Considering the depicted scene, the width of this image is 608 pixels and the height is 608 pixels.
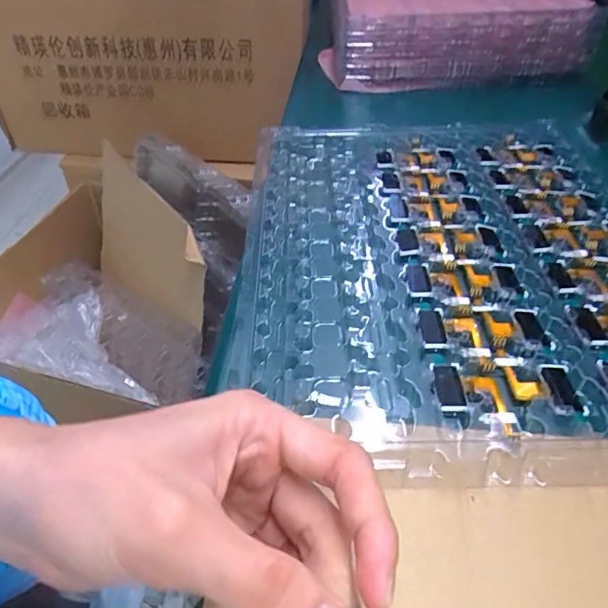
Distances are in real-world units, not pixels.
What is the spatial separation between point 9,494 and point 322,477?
0.330ft

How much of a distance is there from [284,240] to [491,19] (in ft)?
1.432

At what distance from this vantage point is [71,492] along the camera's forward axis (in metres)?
0.144

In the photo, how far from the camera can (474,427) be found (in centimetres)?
26.1

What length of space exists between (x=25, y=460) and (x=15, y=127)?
0.865 meters

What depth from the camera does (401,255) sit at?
0.366m

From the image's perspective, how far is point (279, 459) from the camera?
177mm

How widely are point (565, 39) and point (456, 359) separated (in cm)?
53.6

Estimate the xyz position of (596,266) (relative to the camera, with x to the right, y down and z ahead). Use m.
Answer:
(0.205, -0.027, 0.352)

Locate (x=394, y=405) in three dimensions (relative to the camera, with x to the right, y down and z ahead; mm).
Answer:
(49, 55, 272)

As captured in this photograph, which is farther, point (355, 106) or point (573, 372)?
point (355, 106)

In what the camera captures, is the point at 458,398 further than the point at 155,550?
Yes

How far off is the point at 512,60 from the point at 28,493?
67.8 centimetres

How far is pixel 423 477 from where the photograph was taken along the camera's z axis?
23.9 cm

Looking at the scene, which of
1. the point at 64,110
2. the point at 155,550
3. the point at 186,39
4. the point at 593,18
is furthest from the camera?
the point at 64,110

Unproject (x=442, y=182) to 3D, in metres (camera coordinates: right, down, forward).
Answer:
(0.122, -0.108, 0.439)

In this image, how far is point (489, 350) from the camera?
29.7cm

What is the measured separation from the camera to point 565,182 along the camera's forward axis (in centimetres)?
43.5

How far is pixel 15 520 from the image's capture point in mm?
153

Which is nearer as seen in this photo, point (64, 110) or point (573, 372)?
point (573, 372)

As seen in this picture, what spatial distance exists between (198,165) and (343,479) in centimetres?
58.3

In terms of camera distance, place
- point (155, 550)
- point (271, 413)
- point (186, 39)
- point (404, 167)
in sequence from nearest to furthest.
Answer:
point (155, 550) → point (271, 413) → point (404, 167) → point (186, 39)

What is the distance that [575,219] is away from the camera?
1.286 feet
